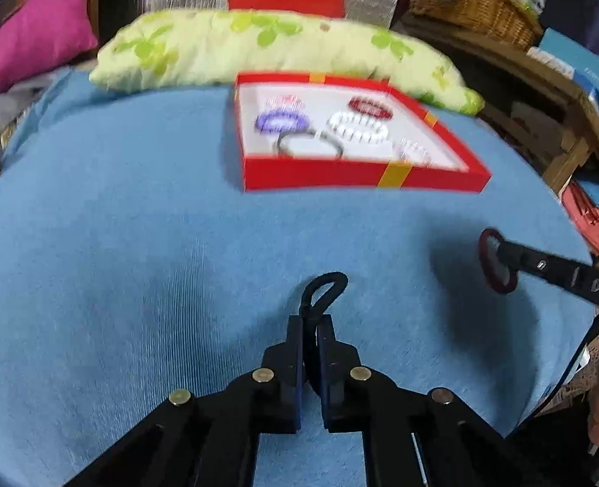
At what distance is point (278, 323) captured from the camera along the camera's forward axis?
0.140 m

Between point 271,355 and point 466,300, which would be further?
point 466,300

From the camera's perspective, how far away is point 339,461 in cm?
10.3

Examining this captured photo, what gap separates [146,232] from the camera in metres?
0.165

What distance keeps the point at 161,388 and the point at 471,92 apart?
784 mm

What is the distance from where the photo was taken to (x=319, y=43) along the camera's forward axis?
1.152 feet

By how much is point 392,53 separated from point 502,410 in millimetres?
535

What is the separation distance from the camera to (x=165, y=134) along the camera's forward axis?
0.831 ft

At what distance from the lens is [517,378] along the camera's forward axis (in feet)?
0.412

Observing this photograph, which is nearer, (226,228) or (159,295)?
(159,295)

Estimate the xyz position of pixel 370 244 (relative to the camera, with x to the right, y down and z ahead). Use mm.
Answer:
(49, 0, 181)

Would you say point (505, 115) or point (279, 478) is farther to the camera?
point (505, 115)

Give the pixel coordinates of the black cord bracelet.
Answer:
(322,293)

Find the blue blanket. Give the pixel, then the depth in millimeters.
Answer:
(133, 261), 149 millimeters

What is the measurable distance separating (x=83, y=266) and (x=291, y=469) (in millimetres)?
182

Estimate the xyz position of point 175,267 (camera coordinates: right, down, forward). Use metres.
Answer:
(-0.077, 0.014, 0.151)

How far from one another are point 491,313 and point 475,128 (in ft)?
1.598

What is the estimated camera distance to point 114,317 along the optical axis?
0.125 meters

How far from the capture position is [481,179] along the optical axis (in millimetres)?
239
